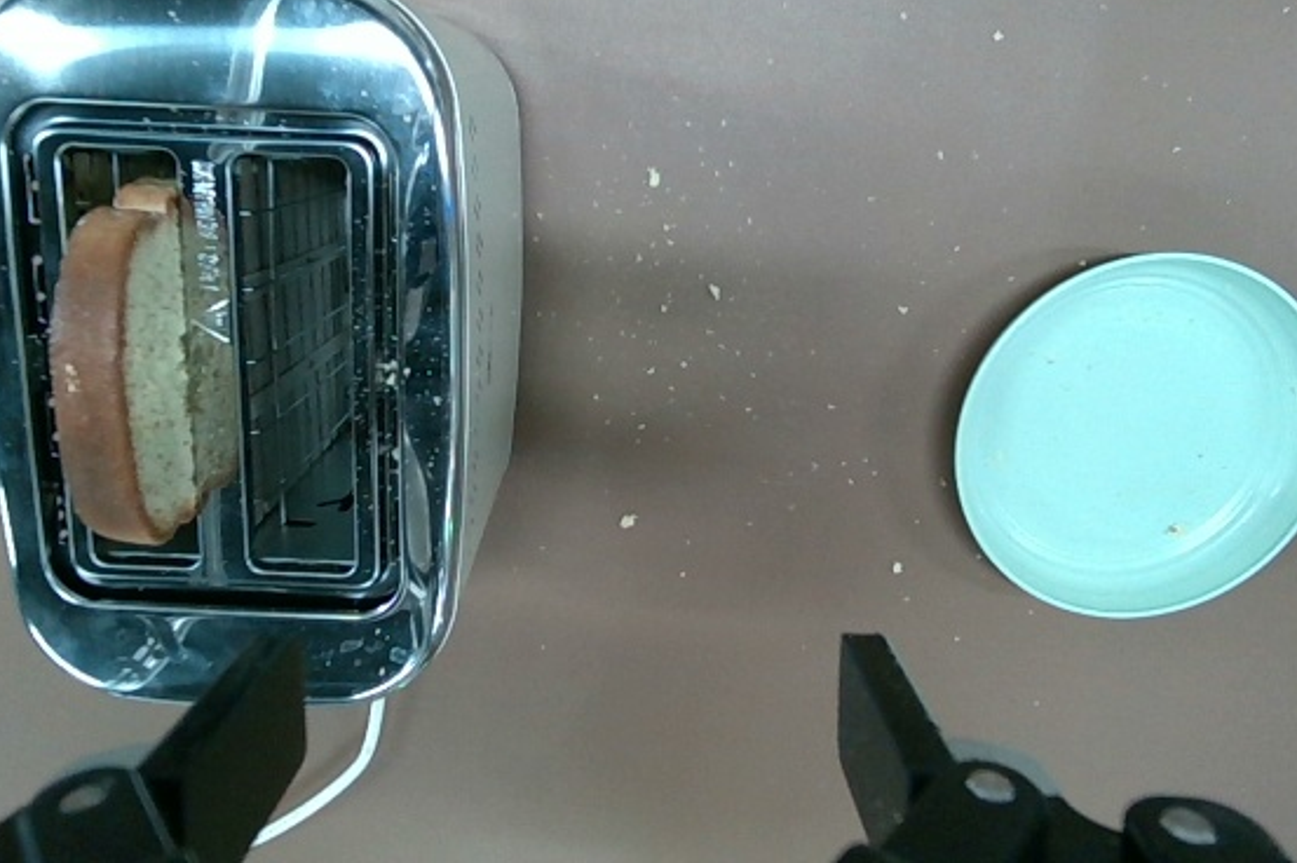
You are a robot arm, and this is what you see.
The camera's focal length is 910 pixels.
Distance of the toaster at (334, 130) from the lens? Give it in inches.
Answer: 10.7 inches
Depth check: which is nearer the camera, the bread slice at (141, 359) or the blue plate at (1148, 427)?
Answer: the bread slice
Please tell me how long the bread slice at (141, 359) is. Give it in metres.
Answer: 0.105 metres
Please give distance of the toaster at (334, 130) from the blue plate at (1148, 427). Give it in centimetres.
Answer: 43.8 centimetres
